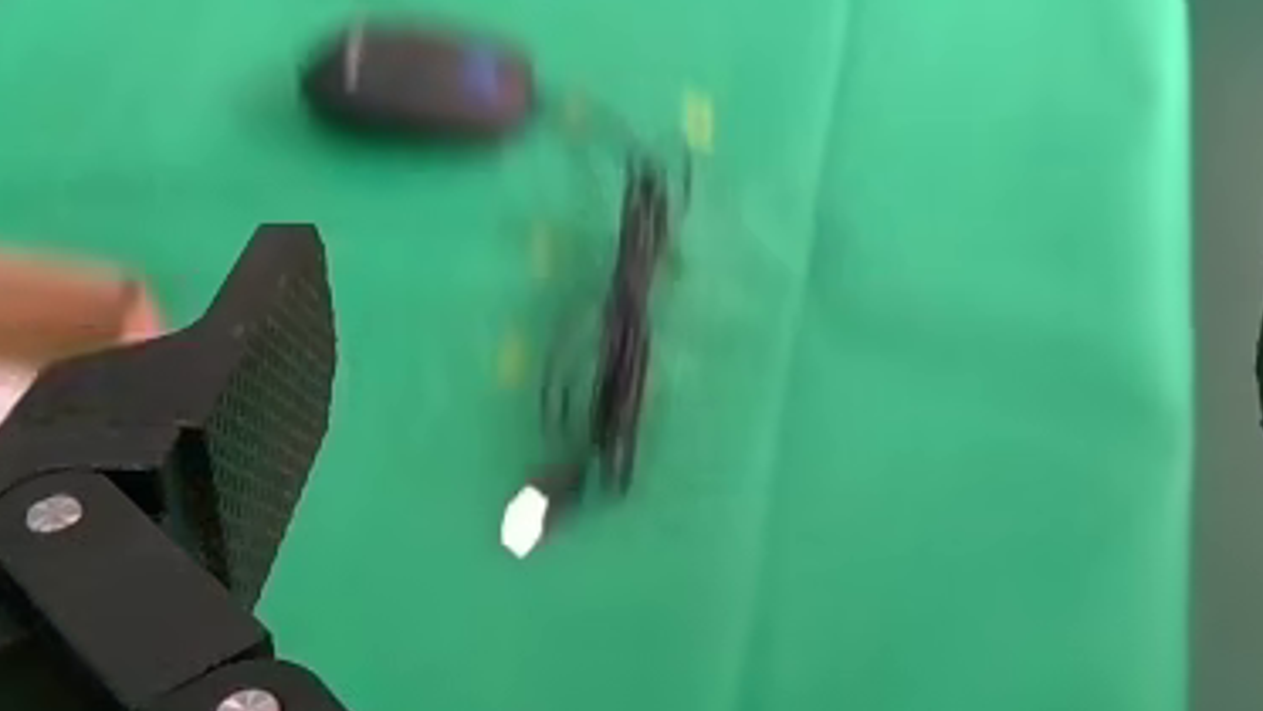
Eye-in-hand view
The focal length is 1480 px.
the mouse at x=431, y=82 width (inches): 2.0
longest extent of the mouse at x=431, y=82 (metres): 0.104
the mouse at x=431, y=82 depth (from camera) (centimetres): 64.8
